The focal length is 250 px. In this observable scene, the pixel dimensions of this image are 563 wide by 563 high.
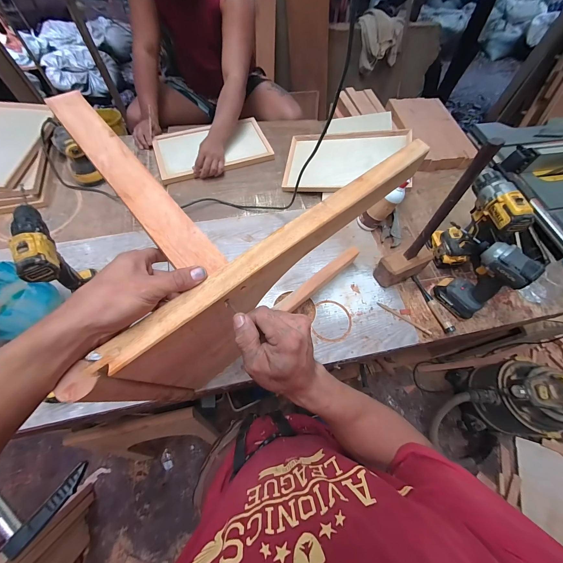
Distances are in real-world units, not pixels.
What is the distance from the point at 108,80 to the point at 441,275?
2.178m

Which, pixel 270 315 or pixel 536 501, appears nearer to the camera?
pixel 270 315

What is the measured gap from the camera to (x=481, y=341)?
1149 millimetres

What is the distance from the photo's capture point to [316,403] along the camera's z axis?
29.6 centimetres

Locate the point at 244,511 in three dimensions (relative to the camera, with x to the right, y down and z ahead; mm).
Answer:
(-43, 267, 289)

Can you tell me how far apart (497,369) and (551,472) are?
23.10 inches

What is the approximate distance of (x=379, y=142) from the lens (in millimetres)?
843

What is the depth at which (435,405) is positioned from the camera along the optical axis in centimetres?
140.4

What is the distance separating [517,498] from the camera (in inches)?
45.75

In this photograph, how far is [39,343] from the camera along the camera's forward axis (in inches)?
7.90

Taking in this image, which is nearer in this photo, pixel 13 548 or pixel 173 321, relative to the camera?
pixel 173 321

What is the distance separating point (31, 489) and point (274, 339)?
156.7 cm

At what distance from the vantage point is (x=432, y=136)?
100.7 centimetres

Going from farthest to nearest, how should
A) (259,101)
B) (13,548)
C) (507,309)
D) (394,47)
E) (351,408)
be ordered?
1. (394,47)
2. (259,101)
3. (507,309)
4. (13,548)
5. (351,408)

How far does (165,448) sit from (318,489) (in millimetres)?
1249

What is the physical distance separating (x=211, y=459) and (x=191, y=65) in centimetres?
141.1

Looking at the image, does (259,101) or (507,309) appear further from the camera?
(259,101)

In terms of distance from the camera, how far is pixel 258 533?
247 mm

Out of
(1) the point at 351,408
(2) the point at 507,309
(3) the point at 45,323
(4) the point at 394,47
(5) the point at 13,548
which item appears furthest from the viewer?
(4) the point at 394,47

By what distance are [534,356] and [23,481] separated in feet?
8.917

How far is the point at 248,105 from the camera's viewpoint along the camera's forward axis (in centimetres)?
112.0

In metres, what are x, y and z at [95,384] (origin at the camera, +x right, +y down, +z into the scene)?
(-0.169, 0.094, 0.228)

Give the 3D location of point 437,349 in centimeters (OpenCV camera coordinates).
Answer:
(78.1, 34.2, 124.8)
